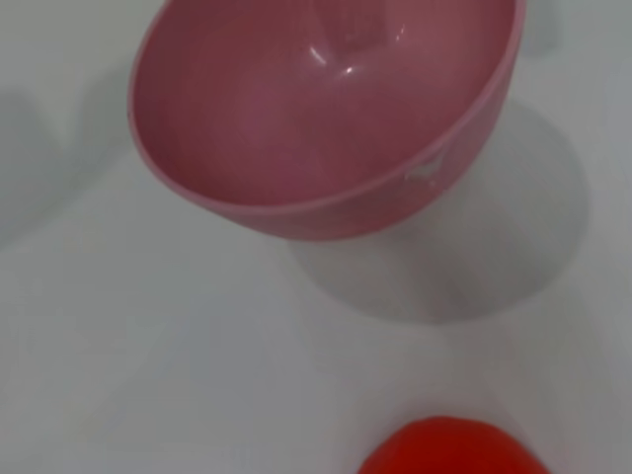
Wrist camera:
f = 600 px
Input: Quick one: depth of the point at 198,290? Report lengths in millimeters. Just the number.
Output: 290
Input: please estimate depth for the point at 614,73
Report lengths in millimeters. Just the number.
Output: 322
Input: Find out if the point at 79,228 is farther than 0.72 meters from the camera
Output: no
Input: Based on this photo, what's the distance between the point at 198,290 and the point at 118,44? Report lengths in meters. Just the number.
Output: 0.191
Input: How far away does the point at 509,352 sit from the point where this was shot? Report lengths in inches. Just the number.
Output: 10.1
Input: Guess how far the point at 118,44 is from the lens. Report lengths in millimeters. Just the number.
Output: 386
